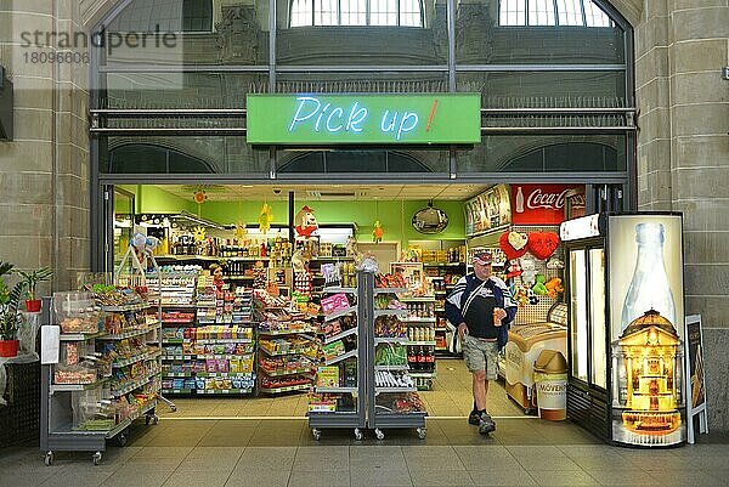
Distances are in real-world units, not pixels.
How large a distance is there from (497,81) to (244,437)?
14.7 ft

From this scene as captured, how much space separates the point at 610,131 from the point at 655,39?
3.40ft

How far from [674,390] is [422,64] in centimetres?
417

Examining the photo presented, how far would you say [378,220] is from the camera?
17.8m

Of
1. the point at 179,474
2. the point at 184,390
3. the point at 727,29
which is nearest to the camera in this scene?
the point at 179,474

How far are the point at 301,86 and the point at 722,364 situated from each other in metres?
5.00

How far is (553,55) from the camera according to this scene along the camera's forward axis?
9.75 meters

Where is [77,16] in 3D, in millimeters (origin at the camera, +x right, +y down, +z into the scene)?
(-2918, -2307, 9297)

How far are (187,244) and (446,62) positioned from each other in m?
6.35

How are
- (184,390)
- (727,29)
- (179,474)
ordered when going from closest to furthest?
(179,474) → (727,29) → (184,390)

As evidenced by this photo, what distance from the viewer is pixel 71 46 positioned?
9188mm

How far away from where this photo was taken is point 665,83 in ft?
29.6

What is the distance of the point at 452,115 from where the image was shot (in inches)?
364

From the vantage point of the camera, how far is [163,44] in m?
9.72

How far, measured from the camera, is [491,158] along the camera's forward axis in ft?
31.3

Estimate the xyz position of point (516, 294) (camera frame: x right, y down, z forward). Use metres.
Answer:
(1.99, 0.66, 11.93)

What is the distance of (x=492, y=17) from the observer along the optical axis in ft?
32.1

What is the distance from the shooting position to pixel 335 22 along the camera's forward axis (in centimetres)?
976

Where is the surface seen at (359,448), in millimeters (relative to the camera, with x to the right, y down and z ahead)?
(-47, 1775, 7914)

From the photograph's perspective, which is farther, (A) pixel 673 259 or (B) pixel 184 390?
(B) pixel 184 390

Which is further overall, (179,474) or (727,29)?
(727,29)

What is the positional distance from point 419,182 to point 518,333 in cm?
230
